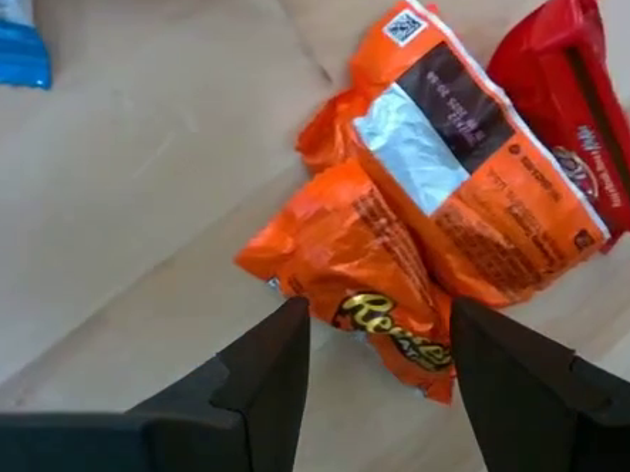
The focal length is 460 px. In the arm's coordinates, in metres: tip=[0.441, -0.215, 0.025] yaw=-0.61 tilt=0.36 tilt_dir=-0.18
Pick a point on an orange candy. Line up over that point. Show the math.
Orange candy: pixel (394, 349)
Going straight down, the gripper lands at: (382, 316)
Gap right in the image ≈ 0.004 m
Gap up in the image ≈ -0.009 m
Image right, in the arm's axes = (cos(yaw), sin(yaw)) = (cos(-0.61), sin(-0.61)) = (0.820, -0.573)
Image up, in the arm's axes = (-sin(yaw), cos(yaw)) = (0.573, 0.820)
Move = gap right × image right + gap up × image up = 0.004 × (0.820, -0.573) + (-0.009) × (0.573, 0.820) = (-0.002, -0.010) m
New position = tip + move = (0.441, -0.215) + (-0.002, -0.010) = (0.439, -0.225) m
Distance to move = √((-0.002)² + (-0.010)²) = 0.010 m
Lined up before the move (within 0.02 m)? 0.010 < 0.02, so yes
